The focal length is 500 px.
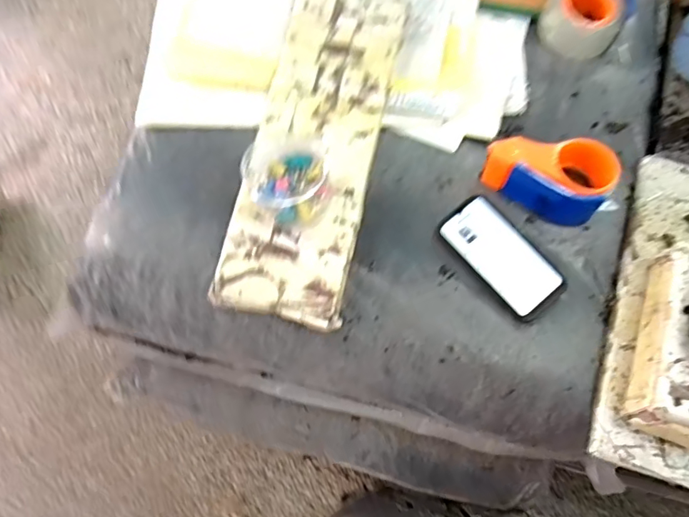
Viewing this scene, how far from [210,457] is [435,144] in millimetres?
938

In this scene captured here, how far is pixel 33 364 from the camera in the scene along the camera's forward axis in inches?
51.71

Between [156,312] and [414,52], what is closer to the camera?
[156,312]

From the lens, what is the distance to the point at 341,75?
27.01 inches

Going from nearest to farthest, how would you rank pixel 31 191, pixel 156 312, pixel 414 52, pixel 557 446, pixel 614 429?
pixel 614 429 < pixel 557 446 < pixel 156 312 < pixel 414 52 < pixel 31 191

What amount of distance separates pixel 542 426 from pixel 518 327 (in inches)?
4.77

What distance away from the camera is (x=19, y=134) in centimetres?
156.9

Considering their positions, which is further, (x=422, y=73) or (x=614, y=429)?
(x=422, y=73)

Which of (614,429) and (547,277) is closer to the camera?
(614,429)

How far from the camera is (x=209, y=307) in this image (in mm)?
637

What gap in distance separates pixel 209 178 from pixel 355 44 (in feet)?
0.881

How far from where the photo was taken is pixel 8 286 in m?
1.392

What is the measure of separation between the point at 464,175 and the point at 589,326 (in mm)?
251

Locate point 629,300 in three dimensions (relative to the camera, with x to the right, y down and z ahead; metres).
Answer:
(0.344, 0.051, 0.572)

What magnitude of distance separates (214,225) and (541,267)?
0.420 m

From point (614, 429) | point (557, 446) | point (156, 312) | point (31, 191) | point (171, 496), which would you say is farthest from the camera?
point (31, 191)

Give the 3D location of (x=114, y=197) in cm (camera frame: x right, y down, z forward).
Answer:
(-29.6, -7.6, 68.6)

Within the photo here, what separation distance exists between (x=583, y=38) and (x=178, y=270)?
0.621m

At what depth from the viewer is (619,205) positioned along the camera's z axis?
0.625 meters

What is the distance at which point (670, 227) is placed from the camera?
0.603 meters

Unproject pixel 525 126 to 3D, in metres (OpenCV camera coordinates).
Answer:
(0.255, -0.182, 0.691)

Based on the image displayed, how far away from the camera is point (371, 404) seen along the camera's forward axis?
647 millimetres

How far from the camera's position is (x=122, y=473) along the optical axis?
3.969 feet
